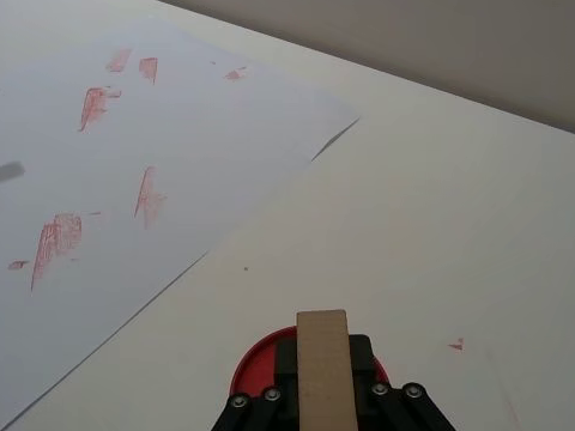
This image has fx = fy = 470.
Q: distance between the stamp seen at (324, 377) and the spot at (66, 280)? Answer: ~5.8 inches
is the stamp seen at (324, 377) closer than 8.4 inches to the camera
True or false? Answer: True
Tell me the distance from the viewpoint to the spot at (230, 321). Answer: ~8.7 inches
